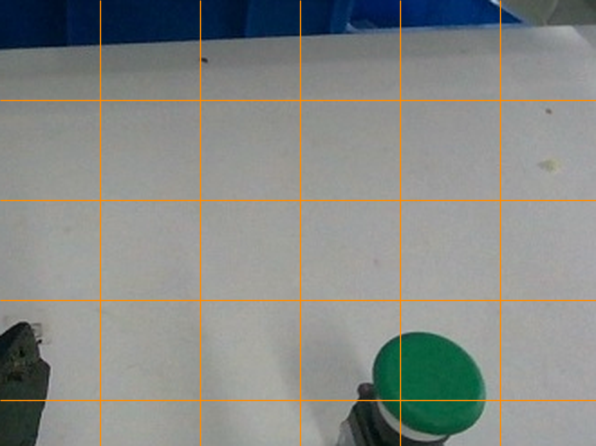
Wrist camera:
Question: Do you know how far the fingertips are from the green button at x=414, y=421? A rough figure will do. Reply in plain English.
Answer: The gap between the jaw tips and the green button at x=414, y=421 is about 5 in.

